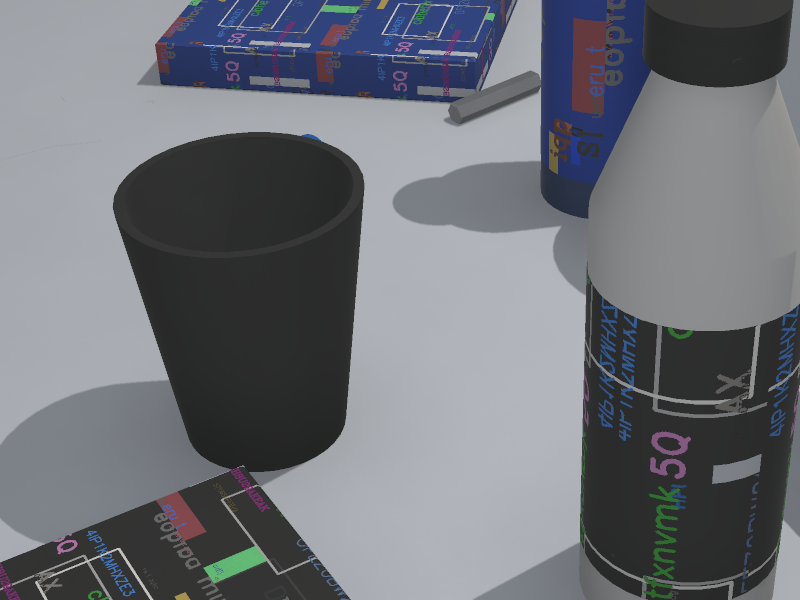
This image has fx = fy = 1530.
Along the optical axis, the cup at (255, 307) is offset behind the bottle at (694, 315) by 7.9 cm.
Depth-wise, of the surface at (714, 435) and the surface at (603, 18), the nearer is the surface at (714, 435).
The camera is separated from the surface at (187, 449) by 45.9 cm.
The extra depth of the surface at (149, 427) over the surface at (610, 564) is 8.8 cm.
The surface at (187, 449) lies at a distance from the surface at (714, 435) of about 17.7 cm.
The camera sees the surface at (797, 219) at a depth of 32.5 cm.
